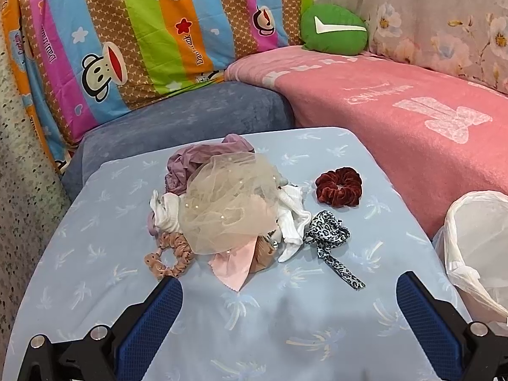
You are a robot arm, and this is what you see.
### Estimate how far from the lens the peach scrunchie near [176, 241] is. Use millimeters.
330 mm

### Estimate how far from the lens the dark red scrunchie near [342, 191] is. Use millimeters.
380 mm

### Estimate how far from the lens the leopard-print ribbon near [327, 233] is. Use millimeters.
297 mm

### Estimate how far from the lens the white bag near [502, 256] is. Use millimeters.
381 mm

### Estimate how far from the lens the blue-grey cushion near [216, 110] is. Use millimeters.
795 mm

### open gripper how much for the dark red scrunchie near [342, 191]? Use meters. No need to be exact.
0.07 m

